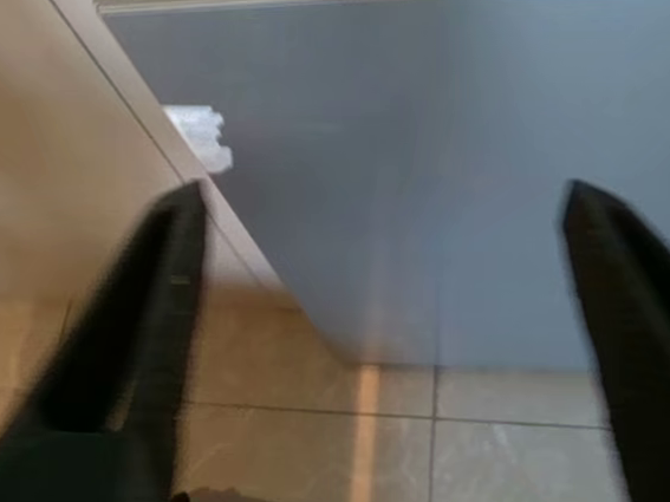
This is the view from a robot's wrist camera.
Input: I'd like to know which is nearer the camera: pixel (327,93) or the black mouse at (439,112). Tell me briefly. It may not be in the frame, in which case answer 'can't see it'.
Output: can't see it
Input: Range to pixel (235,454)? Tell me briefly.
Output: Around 112.9 cm.
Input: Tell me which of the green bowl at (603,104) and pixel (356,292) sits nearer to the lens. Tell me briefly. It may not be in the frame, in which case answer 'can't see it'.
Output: can't see it
Input: Where along the depth axis is pixel (397,402), counting from the camera? Tell me briefly.
Output: Approximately 110.8 cm.
